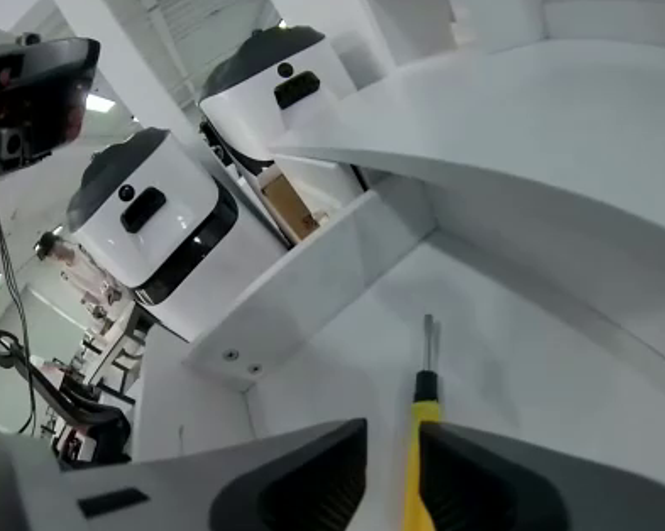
what is distance of the surface at (398, 220) to the camera
Report lengths in mm. Digits only. Answer: 250
Find which of the surface at (440, 361) and the surface at (395, 300) lies farther from the camera. Answer: surface at (395, 300)
Compared with the surface at (317, 261), is the surface at (252, 161) closer to the camera? Return a boolean. Answer: false
Is the surface at (503, 257) out past 400 mm from the camera? Return a boolean. Answer: false
Let me know whether the surface at (410, 349) is farther from the camera than 110 mm. Return a boolean. Answer: true
